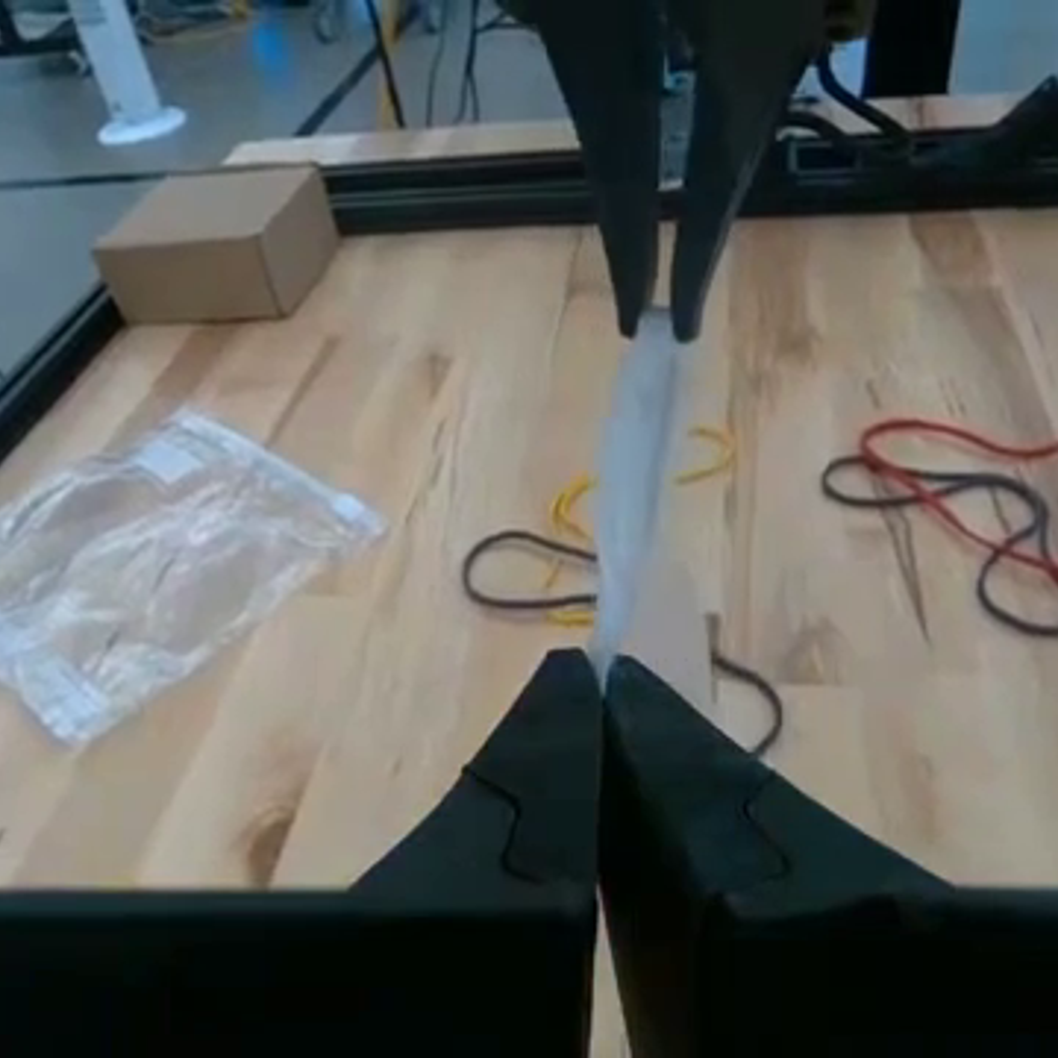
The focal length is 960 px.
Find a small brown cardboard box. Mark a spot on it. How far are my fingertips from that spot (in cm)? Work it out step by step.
Where the fingertips would meet: at (595, 705), depth ≈ 11.0 cm
Small brown cardboard box: at (216, 251), depth ≈ 53.5 cm
Ahead = object depth - fingertip depth = 53.5 - 11.0 = 42.5 cm
Right of the fingertips ≈ -17.4 cm
Down from the fingertips ≈ -18.1 cm
Distance = sqrt(ahead^2 + right^2 + down^2) = sqrt(42.5^2 + (-17.4)^2 + (-18.1)^2) = 49.4 cm
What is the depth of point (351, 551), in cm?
39.9
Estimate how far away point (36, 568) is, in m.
0.42
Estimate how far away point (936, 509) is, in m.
0.37
